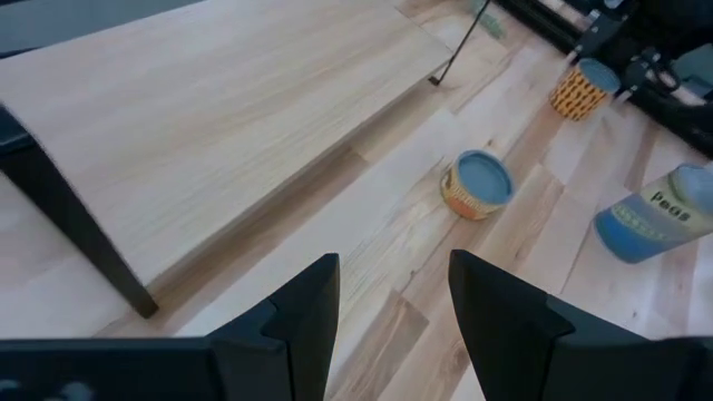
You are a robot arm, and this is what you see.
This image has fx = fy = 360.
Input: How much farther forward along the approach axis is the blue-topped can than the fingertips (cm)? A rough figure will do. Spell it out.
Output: Twenty-three centimetres
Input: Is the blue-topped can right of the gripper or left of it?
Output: Right
